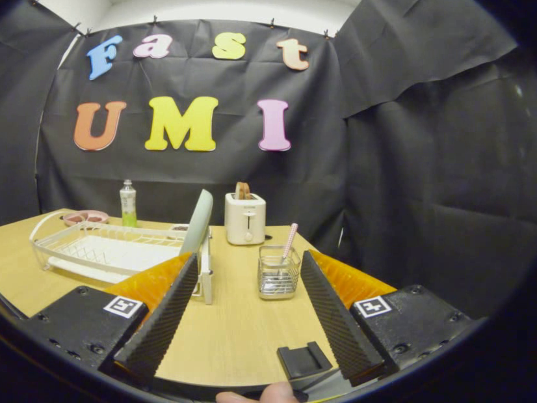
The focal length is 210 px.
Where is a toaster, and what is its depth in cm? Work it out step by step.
Position in the image: (244, 219)
Opposite edges: (224, 218), (265, 218)
Span in pixels = 265 − 224 = 41 px
Actual span ≈ 12.8 cm
Distance = focal length × actual span ÷ span in pixels = 210 × 12.8 ÷ 41 = 65.6 cm
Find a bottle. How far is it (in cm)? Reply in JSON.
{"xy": [129, 202], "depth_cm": 64.6}
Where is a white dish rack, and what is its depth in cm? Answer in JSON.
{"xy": [103, 250], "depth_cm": 40.5}
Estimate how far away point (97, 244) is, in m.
0.43
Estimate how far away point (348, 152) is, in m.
1.08
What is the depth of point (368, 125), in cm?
87.4
